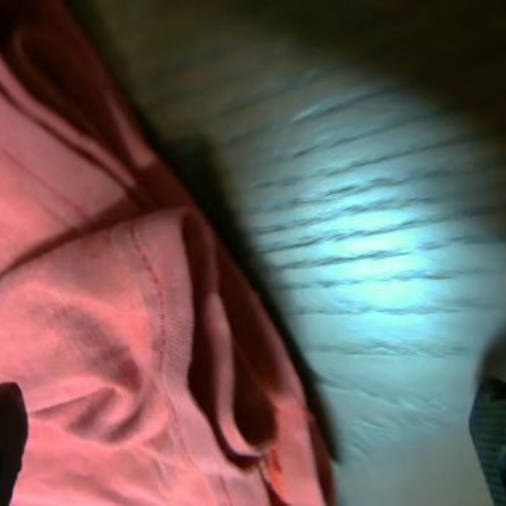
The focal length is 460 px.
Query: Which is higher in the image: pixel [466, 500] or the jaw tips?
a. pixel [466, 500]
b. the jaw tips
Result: b.
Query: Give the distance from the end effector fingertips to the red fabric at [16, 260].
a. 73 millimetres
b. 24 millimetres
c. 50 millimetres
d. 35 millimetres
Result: a.
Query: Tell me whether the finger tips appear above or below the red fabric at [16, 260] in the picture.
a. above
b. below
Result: b.
